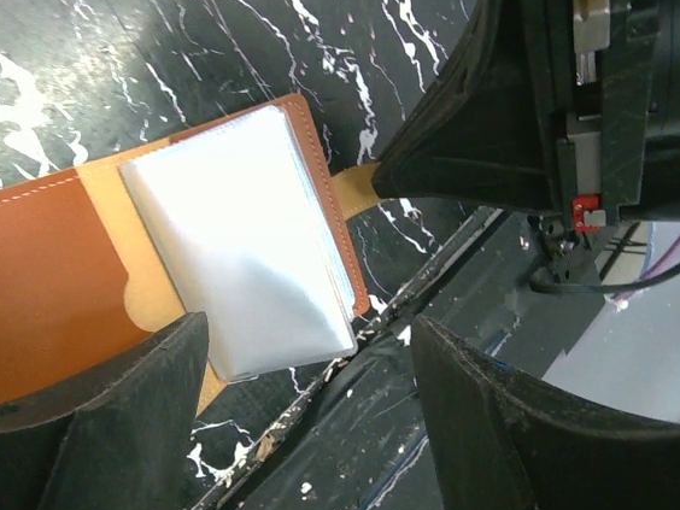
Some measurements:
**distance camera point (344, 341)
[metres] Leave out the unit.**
0.205

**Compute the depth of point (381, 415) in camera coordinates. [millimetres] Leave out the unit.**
265

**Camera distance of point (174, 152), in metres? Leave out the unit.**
0.169

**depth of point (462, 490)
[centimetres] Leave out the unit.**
9.9

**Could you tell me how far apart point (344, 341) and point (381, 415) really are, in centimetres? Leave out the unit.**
8.2

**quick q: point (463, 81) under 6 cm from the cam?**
no

